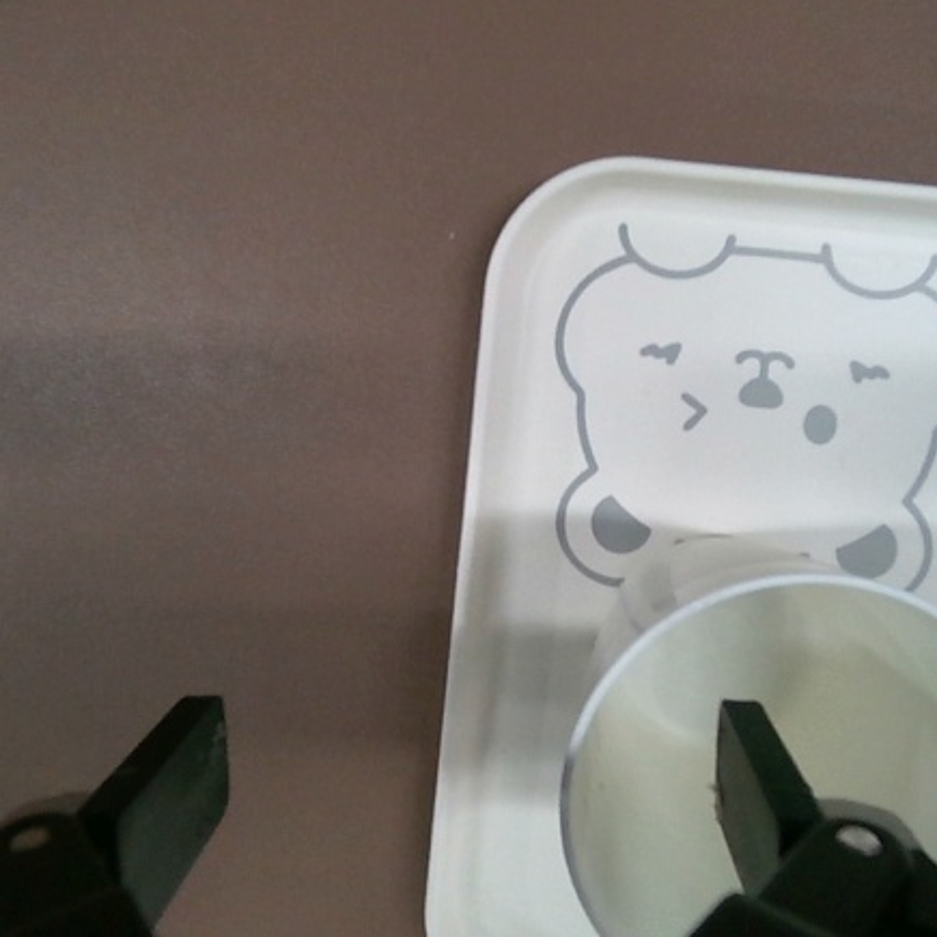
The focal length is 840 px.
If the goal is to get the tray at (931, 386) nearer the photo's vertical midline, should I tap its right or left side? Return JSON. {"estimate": "right"}
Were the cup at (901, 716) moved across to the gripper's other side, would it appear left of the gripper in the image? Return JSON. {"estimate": "yes"}
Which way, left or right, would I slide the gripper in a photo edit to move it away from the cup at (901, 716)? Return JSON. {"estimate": "left"}
